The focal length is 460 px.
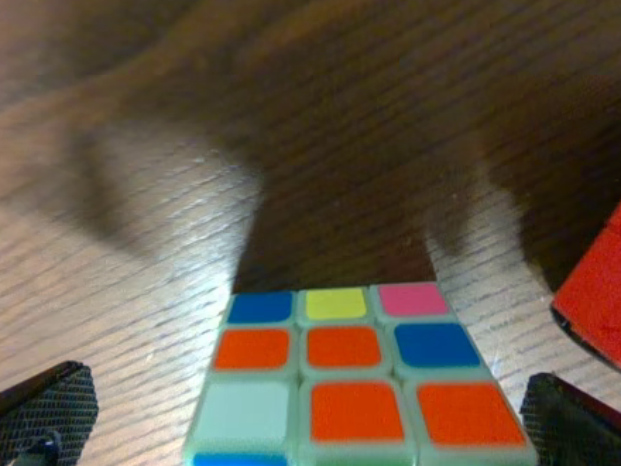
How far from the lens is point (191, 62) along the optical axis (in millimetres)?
106

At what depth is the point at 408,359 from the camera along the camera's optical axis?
9.1 centimetres

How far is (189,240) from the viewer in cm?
12.1

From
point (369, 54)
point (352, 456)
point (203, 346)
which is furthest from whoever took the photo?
point (203, 346)

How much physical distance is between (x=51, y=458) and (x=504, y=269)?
11.2cm

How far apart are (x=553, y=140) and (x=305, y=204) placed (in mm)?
62

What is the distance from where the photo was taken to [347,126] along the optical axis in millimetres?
110

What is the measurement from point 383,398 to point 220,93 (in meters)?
0.076

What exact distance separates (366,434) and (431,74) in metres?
0.079

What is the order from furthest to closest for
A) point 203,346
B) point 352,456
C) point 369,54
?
point 203,346 → point 369,54 → point 352,456

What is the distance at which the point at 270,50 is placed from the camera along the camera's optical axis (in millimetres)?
105

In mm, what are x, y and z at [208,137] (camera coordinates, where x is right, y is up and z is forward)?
(-25, 23, 112)

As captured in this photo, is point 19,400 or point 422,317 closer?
point 19,400

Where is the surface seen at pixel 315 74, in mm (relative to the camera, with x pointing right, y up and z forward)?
(1, 37, 107)

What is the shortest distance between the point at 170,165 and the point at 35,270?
0.050 m

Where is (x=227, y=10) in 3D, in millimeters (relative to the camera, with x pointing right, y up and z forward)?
(-19, 50, 103)

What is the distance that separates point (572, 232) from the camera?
0.118 m

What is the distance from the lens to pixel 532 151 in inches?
4.39

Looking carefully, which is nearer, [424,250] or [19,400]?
[19,400]

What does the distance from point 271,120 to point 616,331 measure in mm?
85

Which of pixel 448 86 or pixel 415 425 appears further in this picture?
pixel 448 86

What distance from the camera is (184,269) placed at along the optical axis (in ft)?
0.406

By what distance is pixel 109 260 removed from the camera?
123 mm
